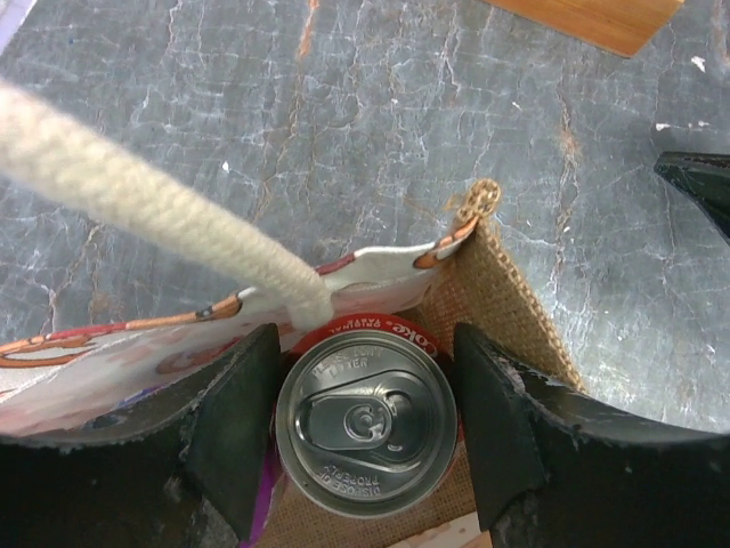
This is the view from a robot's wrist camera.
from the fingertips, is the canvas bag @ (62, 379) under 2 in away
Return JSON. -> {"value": false}
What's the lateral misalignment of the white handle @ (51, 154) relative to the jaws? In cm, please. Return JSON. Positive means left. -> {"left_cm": 3.4}
